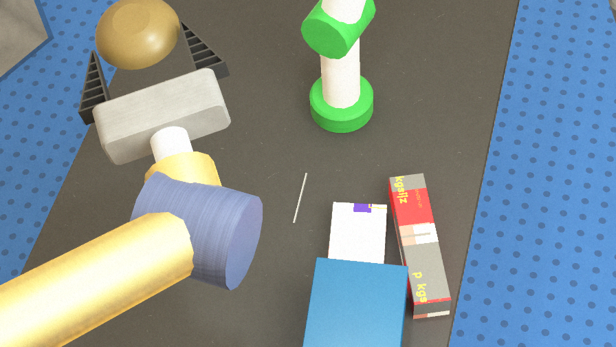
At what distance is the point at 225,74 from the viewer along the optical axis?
1.139 meters

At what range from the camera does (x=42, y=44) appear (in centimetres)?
232.8

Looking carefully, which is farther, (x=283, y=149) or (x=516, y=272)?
(x=516, y=272)

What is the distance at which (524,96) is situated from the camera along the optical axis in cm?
218.8

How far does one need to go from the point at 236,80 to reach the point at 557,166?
87.2 centimetres

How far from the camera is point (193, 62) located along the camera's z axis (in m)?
1.124

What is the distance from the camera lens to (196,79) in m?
1.096

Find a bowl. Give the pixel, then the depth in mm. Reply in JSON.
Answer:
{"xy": [137, 33], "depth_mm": 1150}

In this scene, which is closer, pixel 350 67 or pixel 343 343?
pixel 343 343

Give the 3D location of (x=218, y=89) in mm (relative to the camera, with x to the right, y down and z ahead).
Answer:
(-95, -88, 1093)

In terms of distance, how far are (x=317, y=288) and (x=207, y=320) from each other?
159 millimetres

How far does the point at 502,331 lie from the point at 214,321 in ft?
2.602

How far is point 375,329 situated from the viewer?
3.794 feet

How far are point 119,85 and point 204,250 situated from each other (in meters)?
0.545

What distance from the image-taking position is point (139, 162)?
1397mm

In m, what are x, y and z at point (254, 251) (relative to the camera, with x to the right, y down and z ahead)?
(-0.056, 0.081, 1.077)

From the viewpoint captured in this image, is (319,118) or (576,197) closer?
(319,118)

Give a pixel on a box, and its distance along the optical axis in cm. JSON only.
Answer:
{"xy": [419, 246], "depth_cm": 125.8}

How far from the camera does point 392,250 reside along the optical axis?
1.302 m
